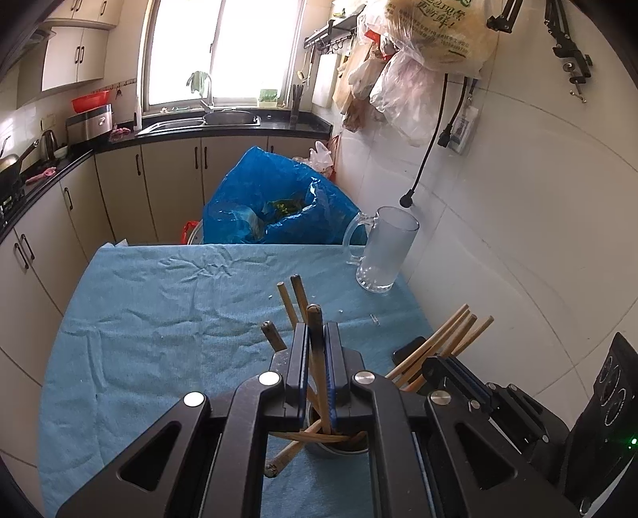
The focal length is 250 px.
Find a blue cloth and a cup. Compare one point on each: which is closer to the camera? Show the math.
Blue cloth: pixel (158, 324), depth: about 32.3 cm
Cup: pixel (393, 229), depth: about 38.1 cm
Depths: 32.3 < 38.1
Closer: blue cloth
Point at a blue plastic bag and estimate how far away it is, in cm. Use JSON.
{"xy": [266, 187], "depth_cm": 70.5}
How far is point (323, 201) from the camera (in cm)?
60.9
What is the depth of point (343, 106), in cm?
78.1
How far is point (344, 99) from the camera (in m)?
0.783
